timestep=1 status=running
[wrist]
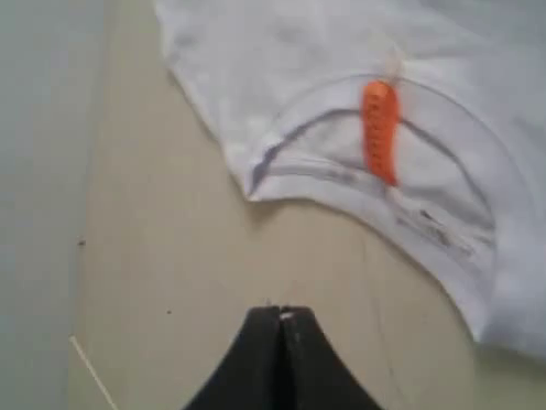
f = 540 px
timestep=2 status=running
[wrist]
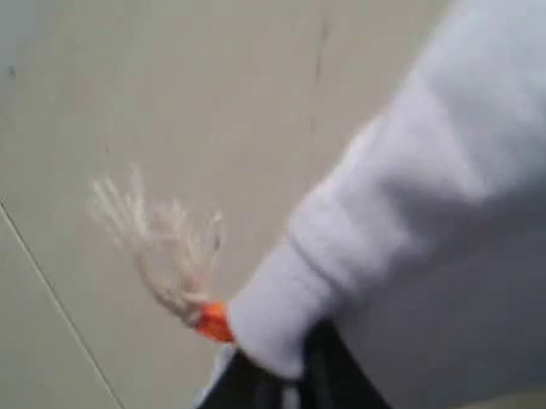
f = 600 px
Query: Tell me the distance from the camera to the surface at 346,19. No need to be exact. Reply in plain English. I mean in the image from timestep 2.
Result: Relative to the camera, the surface at 346,19 sits at a depth of 432 millimetres.
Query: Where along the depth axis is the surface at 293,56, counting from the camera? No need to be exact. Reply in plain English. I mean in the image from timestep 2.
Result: From the lens, the surface at 293,56 is about 459 millimetres away.
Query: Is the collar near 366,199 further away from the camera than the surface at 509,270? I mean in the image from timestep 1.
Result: yes
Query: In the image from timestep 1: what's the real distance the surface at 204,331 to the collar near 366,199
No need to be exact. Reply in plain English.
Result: The surface at 204,331 and the collar near 366,199 are 202 millimetres apart.
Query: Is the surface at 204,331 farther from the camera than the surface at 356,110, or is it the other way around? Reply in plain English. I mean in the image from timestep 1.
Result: When the surface at 204,331 and the surface at 356,110 are compared by camera distance, the farther is the surface at 204,331.
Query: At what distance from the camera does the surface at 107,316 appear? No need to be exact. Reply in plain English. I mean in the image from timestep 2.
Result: The z-distance from the camera to the surface at 107,316 is 560 millimetres.
